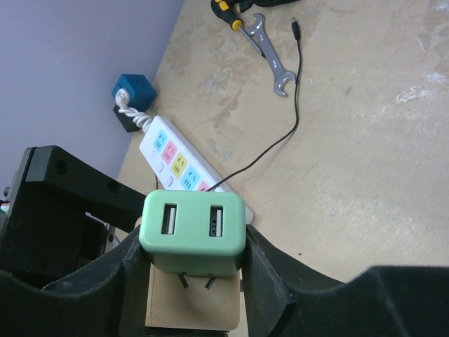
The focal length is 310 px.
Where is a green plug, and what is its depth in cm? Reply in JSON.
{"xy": [192, 223], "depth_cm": 11.5}
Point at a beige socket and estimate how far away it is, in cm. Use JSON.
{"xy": [189, 302], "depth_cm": 14.9}
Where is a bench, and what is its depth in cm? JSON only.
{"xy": [389, 140], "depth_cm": 29.2}
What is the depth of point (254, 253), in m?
0.105
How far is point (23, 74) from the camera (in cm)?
59.1
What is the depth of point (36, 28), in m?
0.580
